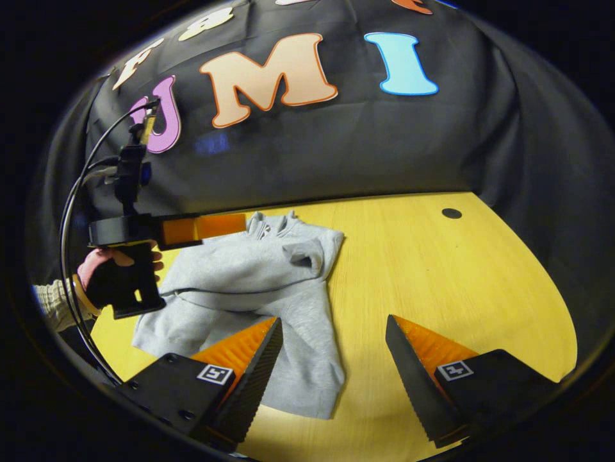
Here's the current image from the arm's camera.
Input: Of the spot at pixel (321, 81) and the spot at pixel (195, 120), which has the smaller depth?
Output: spot at pixel (321, 81)
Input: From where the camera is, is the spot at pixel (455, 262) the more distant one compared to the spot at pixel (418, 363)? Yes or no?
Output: Yes.
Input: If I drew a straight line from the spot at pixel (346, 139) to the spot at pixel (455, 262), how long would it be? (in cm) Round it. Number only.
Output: 45
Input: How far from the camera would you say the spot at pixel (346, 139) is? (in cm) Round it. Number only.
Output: 52
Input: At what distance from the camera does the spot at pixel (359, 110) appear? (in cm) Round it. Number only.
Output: 46
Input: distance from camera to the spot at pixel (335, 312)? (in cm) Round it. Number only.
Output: 29
